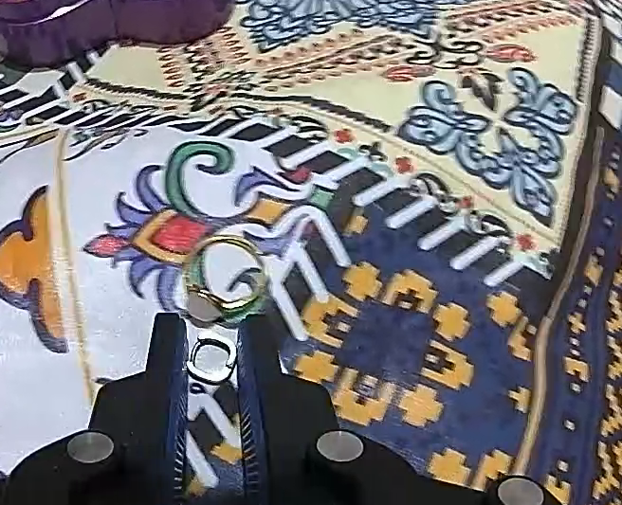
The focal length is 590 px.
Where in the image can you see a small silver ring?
(211,357)

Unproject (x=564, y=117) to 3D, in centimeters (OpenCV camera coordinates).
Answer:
(8.4, -4.1, 17.5)

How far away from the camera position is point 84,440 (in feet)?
0.252

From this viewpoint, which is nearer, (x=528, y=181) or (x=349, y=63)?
(x=528, y=181)

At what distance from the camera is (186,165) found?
142mm

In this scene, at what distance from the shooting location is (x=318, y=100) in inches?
6.40

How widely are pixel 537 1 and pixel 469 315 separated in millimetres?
140

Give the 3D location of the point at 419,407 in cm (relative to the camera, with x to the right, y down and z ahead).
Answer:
(2.4, 3.4, 12.3)

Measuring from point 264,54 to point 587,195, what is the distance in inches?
4.68

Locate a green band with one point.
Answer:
(226,278)

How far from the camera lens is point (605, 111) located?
18.7 centimetres

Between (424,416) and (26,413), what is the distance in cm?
8.3

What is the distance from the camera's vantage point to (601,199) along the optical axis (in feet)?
0.565

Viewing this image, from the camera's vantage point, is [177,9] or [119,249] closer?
[119,249]

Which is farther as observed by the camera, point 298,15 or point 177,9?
point 298,15

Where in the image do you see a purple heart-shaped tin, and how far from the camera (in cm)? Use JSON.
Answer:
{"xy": [117, 9], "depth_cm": 18.9}

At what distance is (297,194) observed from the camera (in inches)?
5.62

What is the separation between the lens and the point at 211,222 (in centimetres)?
13.6

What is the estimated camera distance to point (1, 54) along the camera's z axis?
193 mm

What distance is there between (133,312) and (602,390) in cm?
12.2
